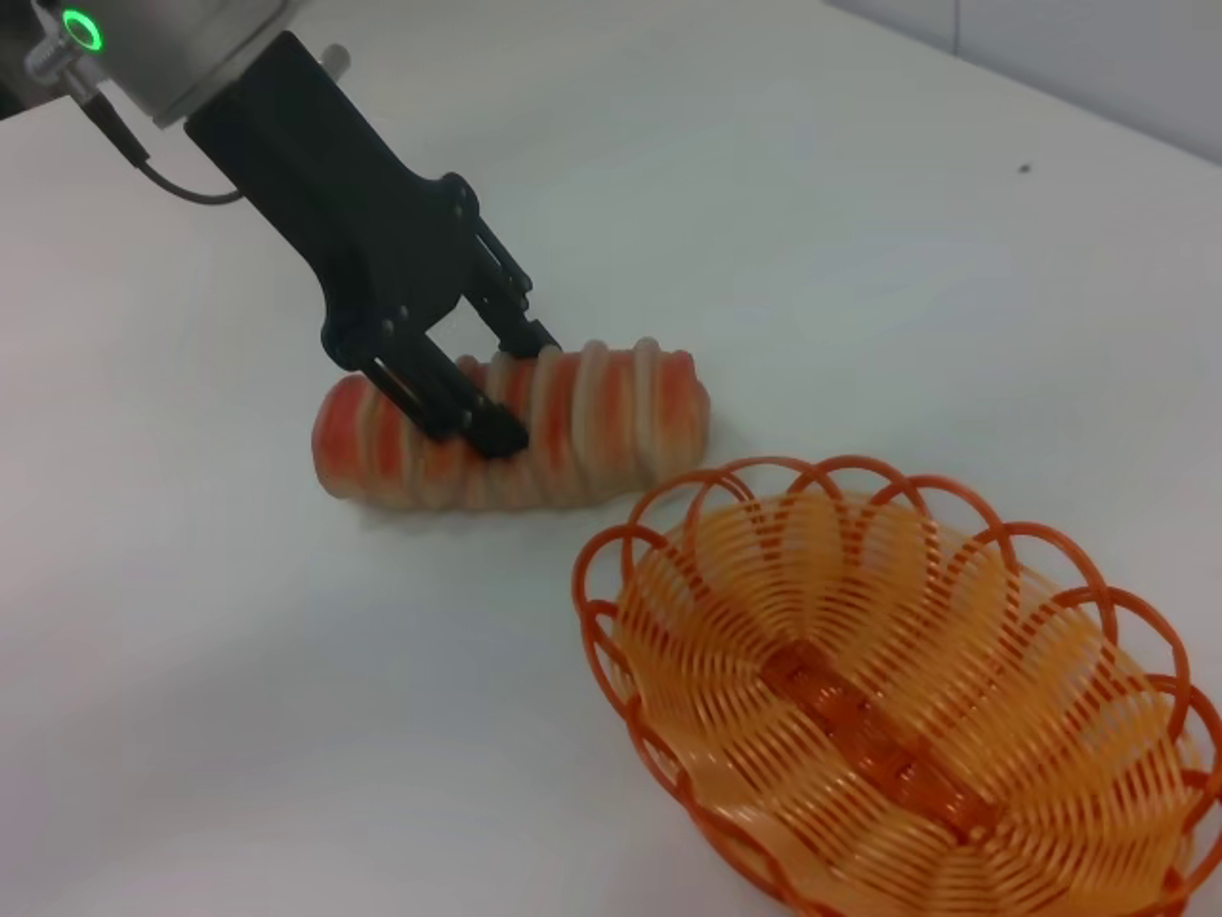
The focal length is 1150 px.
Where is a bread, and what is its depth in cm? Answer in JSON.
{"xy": [602, 405], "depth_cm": 39.1}
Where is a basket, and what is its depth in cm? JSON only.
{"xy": [896, 709], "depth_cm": 31.9}
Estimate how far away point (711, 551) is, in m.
0.351
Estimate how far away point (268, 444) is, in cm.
47.1
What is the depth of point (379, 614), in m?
0.391
